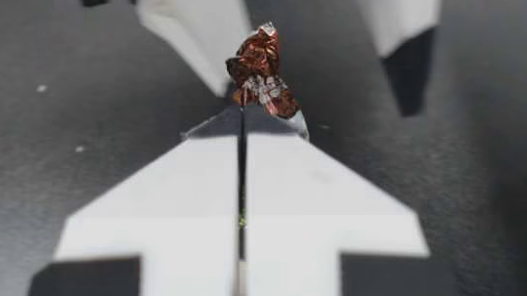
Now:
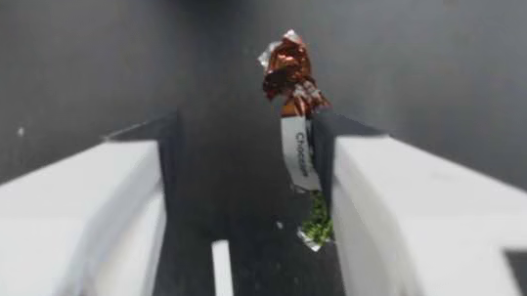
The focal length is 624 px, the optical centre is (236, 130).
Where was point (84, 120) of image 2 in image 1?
[104, 72]
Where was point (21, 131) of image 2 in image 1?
[42, 88]
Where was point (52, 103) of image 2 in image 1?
[70, 56]
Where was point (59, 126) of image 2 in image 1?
[79, 80]
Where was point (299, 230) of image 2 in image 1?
hidden
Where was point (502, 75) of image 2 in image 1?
out of view
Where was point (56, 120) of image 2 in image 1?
[76, 74]
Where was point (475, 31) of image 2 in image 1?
out of view
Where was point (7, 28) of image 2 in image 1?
out of view
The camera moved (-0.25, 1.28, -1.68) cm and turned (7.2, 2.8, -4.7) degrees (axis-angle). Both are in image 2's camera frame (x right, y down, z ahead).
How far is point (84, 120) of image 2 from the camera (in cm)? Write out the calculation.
Match in image 1: (104, 72)
Lens distortion: small
Corrected for the turn = (104, 72) rotated by (-7.2, -2.8, 4.7) degrees = (75, 138)
Parallax in y = 138 - 120 = 18 px
Pixels from centre = 138 - 130 = 8 px
Depth = (focal length * move down - pixels from centre * move ahead) / parallax = (624 * 1.28 - 8 * (-1.68)) / 18 = (798.72 - (-13.44)) / 18 = 812.16 / 18 = 45.1 cm
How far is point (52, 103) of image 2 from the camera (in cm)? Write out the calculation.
Match in image 1: (70, 56)
Lens distortion: small
Corrected for the turn = (70, 56) rotated by (-7.2, -2.8, 4.7) degrees = (42, 120)
Parallax in y = 120 - 103 = 17 px
Pixels from centre = 120 - 130 = -10 px
Depth = (focal length * move down - pixels from centre * move ahead) / parallax = (624 * 1.28 - (-10) * (-1.68)) / 17 = (798.72 - 16.8) / 17 = 781.92 / 17 = 46.0 cm
